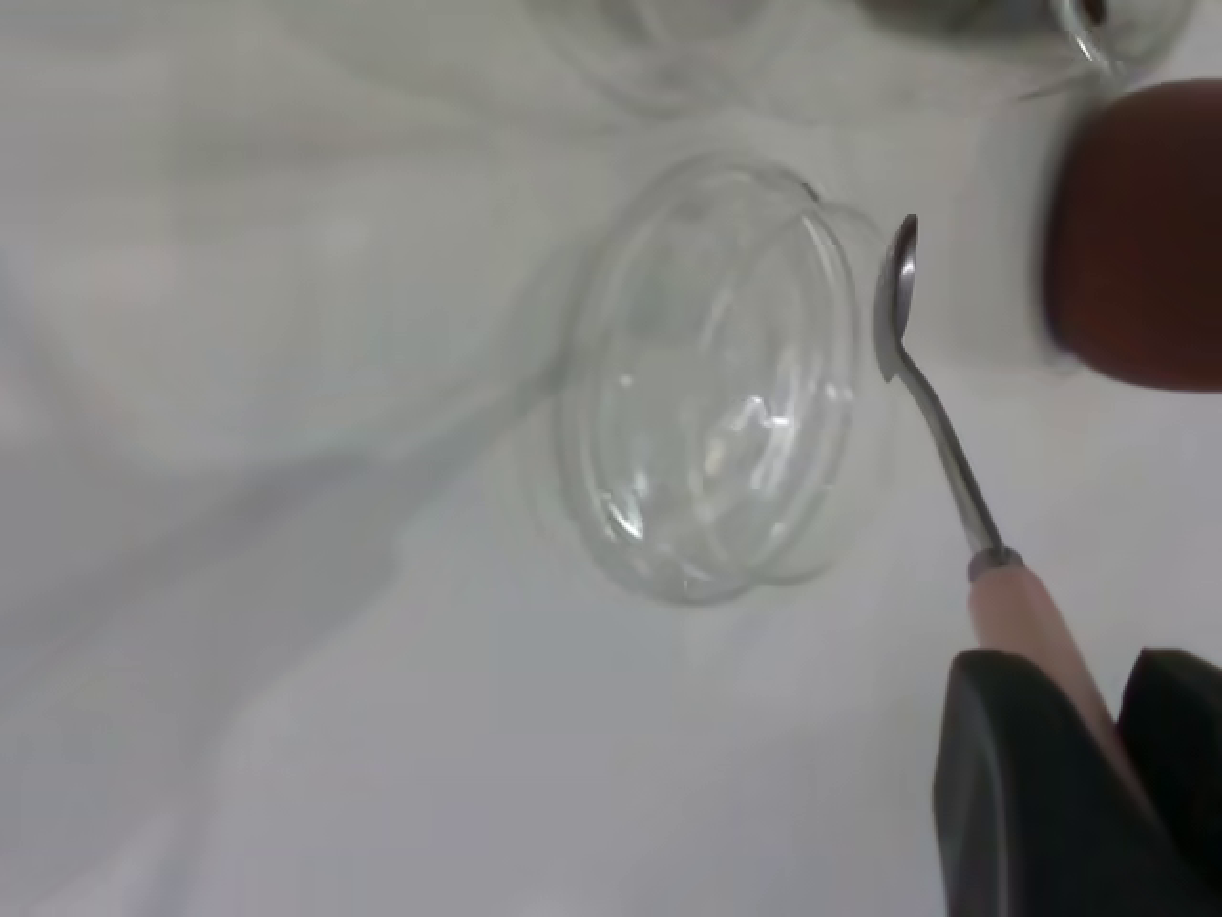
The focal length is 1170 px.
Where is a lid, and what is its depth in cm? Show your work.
Position in the image: (707, 402)
Opposite edges: (679, 600), (742, 159)
Size in the image = √((742 - 679)² + (600 - 159)²) = 445 px
Physical size ≈ 9.4 cm
Depth = focal length · physical size / size in the image = 1170 · 9.4 / 445 = 24.7 cm
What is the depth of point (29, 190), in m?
0.142
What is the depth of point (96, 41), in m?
0.145
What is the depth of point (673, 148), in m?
0.227
